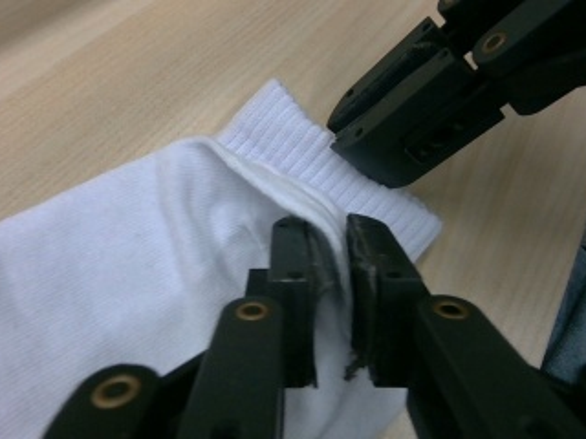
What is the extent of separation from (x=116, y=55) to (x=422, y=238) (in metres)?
0.126

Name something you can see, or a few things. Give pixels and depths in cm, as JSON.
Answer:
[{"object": "white sock", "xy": [90, 275], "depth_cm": 11.0}]

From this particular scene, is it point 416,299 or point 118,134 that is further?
point 118,134

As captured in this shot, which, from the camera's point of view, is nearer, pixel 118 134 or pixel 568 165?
pixel 118 134

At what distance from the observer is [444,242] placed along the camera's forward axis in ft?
0.462

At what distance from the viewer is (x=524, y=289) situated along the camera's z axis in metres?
0.140

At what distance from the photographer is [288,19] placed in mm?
172

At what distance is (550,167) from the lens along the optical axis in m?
0.169

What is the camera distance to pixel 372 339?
2.90 inches

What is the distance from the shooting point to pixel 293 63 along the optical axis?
0.161 metres

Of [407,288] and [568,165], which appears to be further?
[568,165]

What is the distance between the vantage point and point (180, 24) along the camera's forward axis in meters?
0.157

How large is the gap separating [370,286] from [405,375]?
1.8cm

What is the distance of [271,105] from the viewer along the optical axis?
0.418ft

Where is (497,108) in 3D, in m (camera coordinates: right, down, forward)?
(0.051, -0.028, 0.099)

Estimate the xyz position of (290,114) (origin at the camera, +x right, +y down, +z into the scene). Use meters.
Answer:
(-0.001, -0.033, 0.125)

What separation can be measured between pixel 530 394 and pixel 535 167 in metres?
0.146
